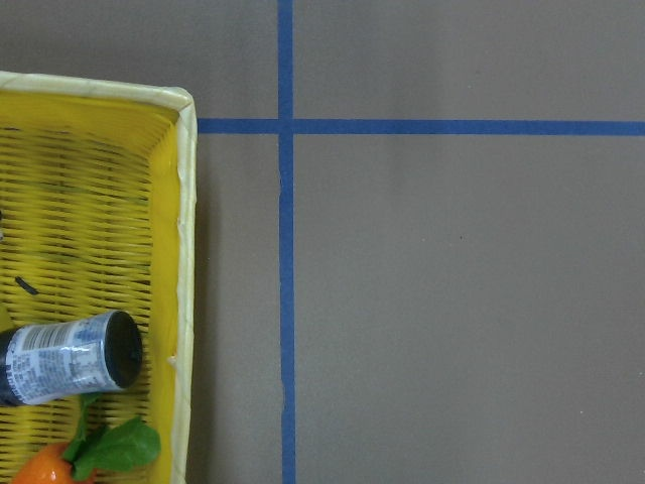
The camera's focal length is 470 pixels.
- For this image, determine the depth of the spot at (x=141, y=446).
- Somewhere near 29.3 centimetres.
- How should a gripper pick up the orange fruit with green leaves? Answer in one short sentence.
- Grip the round body gently from above and avoid pulling on the leaves.
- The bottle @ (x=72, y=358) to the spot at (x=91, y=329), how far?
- Approximately 1.9 centimetres.
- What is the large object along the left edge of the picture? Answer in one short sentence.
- It is a yellow woven basket with a pale rim.
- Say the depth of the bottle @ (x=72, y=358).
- It's roughly 26.7 centimetres from the lens.
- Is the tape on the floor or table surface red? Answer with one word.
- No
